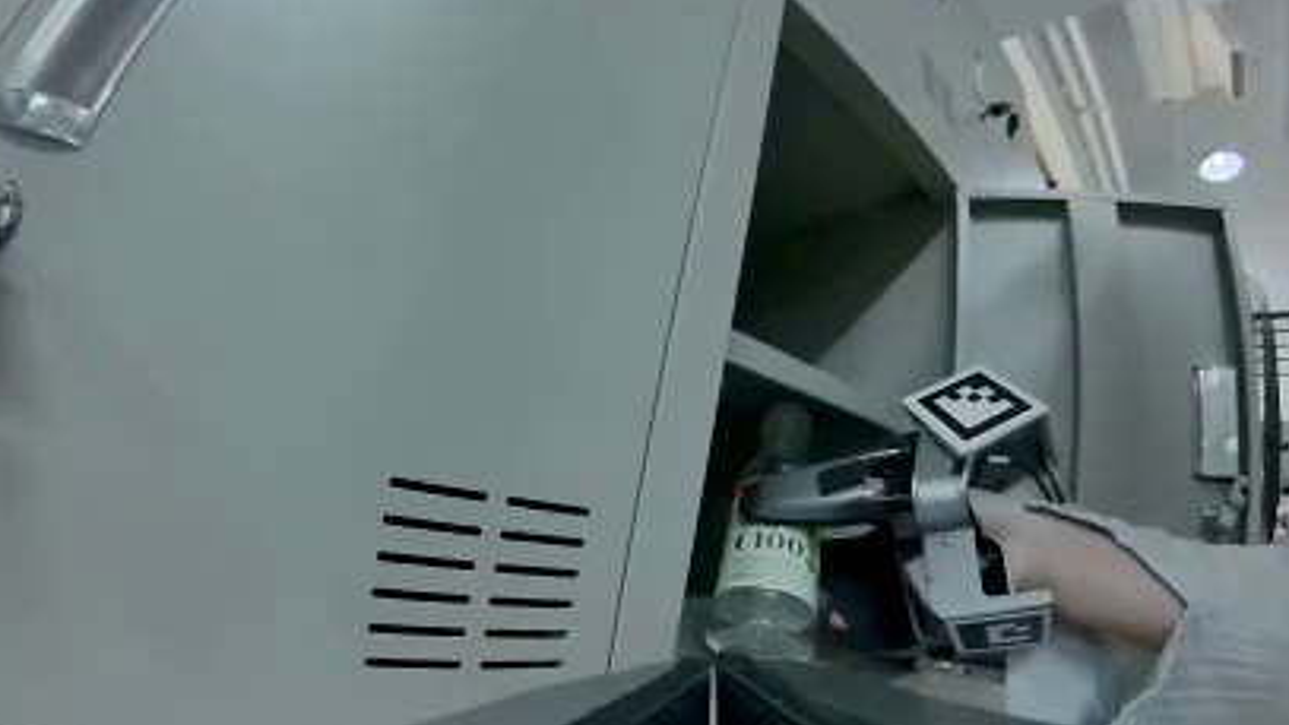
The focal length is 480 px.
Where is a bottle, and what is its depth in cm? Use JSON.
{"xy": [761, 615], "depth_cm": 25.9}
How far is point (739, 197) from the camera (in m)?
0.209
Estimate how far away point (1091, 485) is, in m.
0.296
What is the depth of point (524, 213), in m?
0.148
